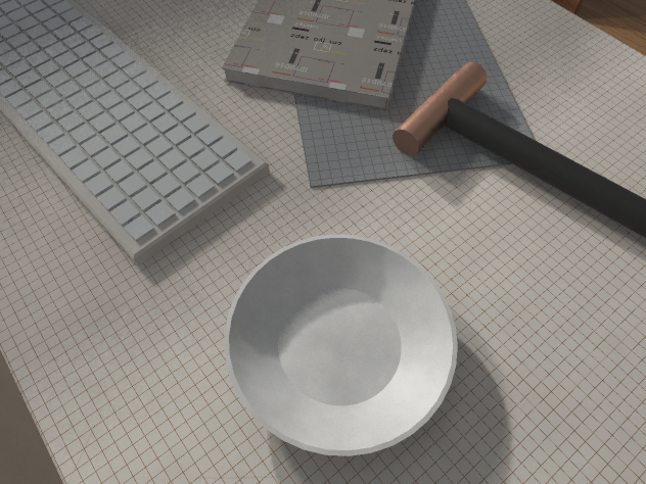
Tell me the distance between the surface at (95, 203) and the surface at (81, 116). around 9.9 centimeters
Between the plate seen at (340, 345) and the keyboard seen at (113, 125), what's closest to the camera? the plate
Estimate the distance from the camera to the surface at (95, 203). around 39.1 centimeters
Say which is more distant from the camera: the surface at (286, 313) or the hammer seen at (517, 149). the hammer seen at (517, 149)
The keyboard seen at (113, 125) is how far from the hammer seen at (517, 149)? around 34.0 centimeters
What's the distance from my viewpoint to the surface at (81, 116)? around 44.0 centimeters
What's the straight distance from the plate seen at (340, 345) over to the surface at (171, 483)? around 13.3 centimeters
